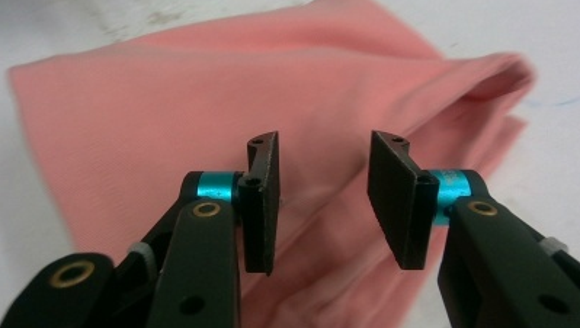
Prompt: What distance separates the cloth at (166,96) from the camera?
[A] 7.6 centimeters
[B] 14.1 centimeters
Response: [B] 14.1 centimeters

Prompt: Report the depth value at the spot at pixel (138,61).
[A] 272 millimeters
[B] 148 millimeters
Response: [B] 148 millimeters

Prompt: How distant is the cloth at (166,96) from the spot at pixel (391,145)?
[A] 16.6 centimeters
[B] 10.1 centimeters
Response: [B] 10.1 centimeters

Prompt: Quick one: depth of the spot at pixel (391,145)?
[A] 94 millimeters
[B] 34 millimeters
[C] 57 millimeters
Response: [A] 94 millimeters

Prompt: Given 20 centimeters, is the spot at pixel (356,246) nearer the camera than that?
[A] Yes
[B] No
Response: [A] Yes

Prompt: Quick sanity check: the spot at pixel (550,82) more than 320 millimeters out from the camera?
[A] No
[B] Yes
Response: [A] No

